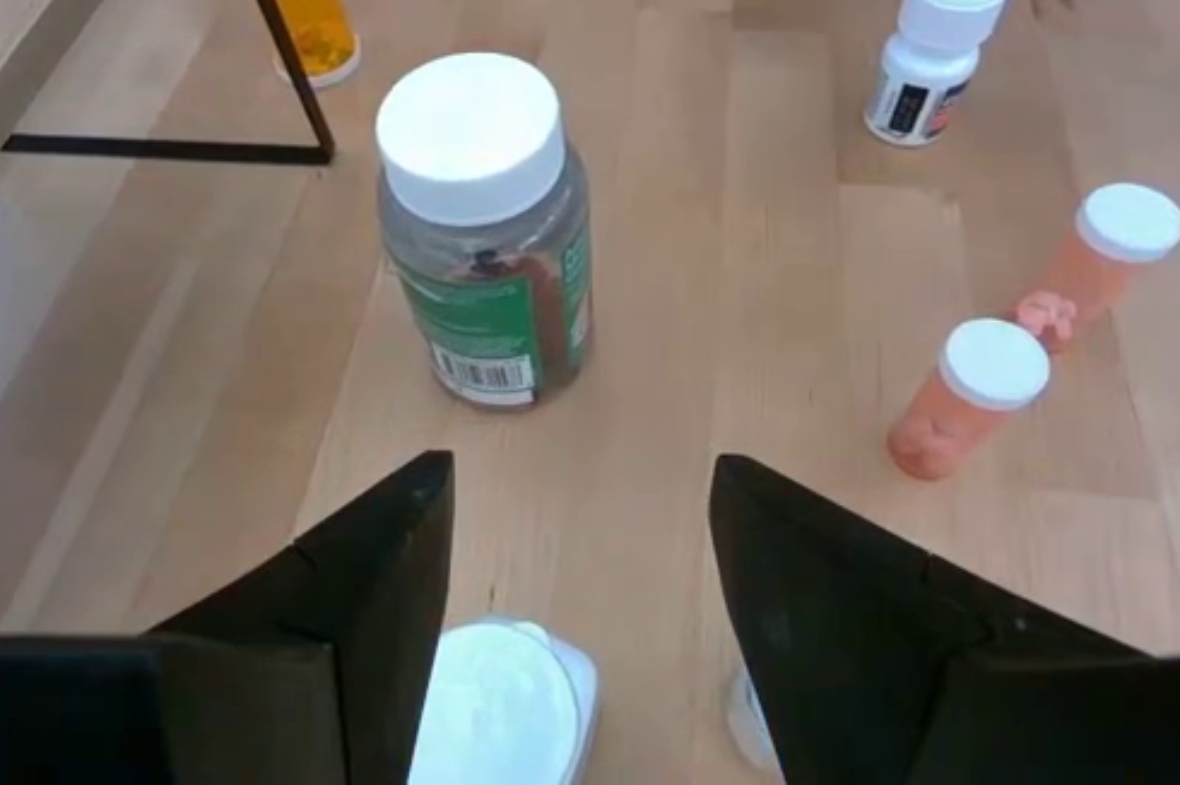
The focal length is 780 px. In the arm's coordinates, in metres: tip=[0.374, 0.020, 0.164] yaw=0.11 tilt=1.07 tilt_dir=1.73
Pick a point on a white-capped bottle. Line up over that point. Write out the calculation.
White-capped bottle: at (504, 701)
Where the gripper would land: (599, 699)
Gap right in the image ≈ -0.020 m
Gap up in the image ≈ -0.004 m
Image right, in the arm's axes = (cos(yaw), sin(yaw)) = (cos(0.11), sin(0.11)) = (0.994, 0.110)
Image up, in the arm's axes = (-sin(yaw), cos(yaw)) = (-0.110, 0.994)
Move = gap right × image right + gap up × image up = -0.020 × (0.994, 0.110) + (-0.004) × (-0.110, 0.994) = (-0.019, -0.006) m
Goal = tip + move = (0.374, 0.020) + (-0.019, -0.006) = (0.355, 0.014) m
Distance to move = √((-0.019)² + (-0.006)²) = 0.01992 m
Lined up to begin with (within 0.02 m)? 0.01992 < 0.02, so yes
